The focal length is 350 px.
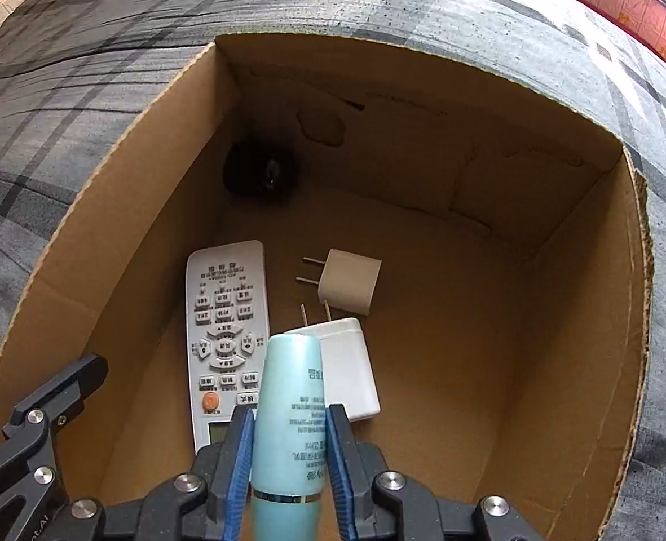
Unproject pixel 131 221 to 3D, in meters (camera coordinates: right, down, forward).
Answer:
(-0.089, -0.025, 0.138)

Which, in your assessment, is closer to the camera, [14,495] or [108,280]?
[14,495]

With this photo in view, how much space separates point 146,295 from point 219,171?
0.09 metres

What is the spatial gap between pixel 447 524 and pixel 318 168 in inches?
8.37

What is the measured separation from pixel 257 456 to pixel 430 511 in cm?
5.8

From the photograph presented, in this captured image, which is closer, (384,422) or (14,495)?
(14,495)

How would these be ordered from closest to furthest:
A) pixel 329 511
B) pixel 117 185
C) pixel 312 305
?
pixel 117 185 → pixel 329 511 → pixel 312 305

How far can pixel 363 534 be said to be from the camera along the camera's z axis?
2.32 inches

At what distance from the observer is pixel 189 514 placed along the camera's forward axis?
2.34 inches

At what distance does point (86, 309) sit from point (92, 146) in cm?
25.8

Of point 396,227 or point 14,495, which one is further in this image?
point 396,227

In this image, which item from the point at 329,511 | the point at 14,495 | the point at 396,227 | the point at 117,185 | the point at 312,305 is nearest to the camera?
the point at 14,495

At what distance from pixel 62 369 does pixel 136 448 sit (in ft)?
0.28

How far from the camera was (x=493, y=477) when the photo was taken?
0.15 meters

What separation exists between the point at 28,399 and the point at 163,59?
1.364 feet

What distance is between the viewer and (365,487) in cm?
7.0

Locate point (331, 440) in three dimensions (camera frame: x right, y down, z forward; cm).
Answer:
(0.1, 5.0, 9.5)

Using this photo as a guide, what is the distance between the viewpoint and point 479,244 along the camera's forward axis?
0.22m

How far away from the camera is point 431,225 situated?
223 mm

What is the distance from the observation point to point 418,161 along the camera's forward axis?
0.19 metres

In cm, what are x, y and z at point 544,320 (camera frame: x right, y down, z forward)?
(12.1, 2.3, 17.0)

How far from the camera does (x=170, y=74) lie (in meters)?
0.32

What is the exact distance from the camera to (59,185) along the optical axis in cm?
26.4
